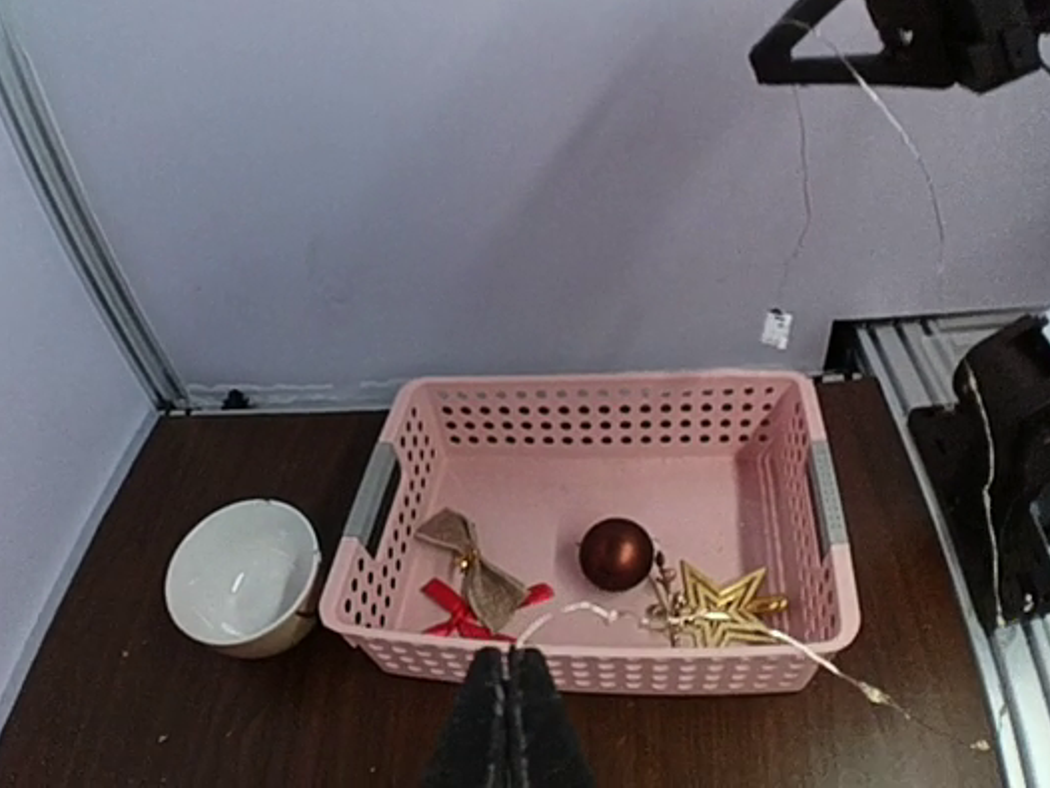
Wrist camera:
### Which way should the camera pan to push the white bowl at (242,573) out of the frame as quickly as possible: left or right?
right

### If something struck the white bowl at (242,573) on its right as seen in the photo, would the white bowl at (242,573) move toward the middle or the edge of the frame?
the edge

